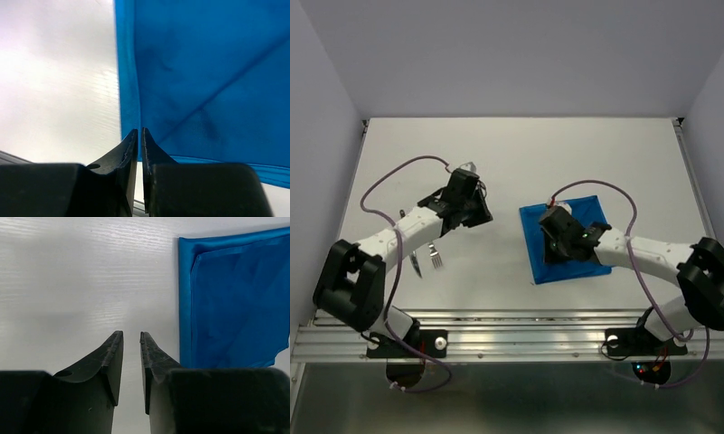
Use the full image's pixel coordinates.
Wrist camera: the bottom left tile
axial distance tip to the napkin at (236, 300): 4.7 inches.
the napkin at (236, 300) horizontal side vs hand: Right.
